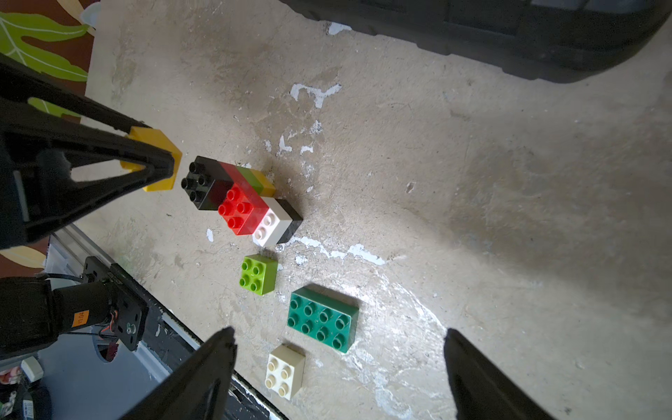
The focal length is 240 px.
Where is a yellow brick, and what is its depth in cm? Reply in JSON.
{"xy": [164, 184], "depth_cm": 17.8}
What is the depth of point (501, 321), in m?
0.172
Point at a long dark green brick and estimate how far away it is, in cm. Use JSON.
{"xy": [321, 320], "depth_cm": 20.9}
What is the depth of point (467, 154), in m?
0.184
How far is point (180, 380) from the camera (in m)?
0.069
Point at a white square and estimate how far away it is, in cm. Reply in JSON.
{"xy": [286, 370], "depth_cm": 22.4}
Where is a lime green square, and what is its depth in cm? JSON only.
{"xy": [258, 275], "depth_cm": 24.2}
